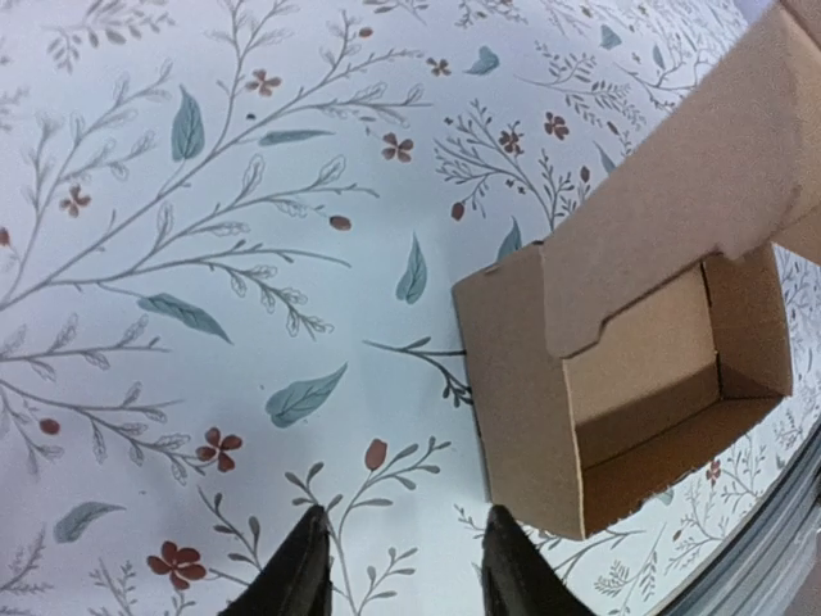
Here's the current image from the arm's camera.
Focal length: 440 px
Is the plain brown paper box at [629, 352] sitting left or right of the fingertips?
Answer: Right, judging by the image.
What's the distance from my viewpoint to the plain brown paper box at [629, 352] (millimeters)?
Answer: It's roughly 196 millimeters from the lens.
